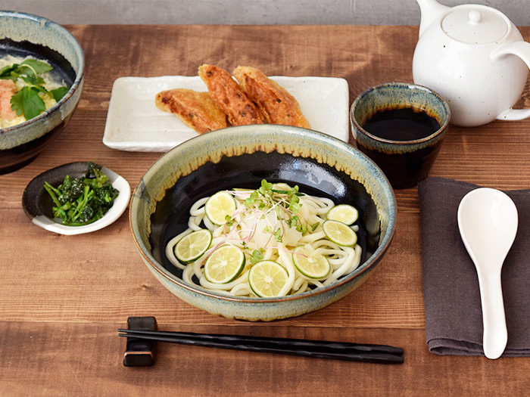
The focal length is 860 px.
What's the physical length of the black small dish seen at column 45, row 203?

about 0.092 m

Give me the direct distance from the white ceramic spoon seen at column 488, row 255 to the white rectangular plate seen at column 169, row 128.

about 0.327 m

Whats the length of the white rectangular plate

about 0.234 m

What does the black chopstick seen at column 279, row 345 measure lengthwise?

about 0.209 m

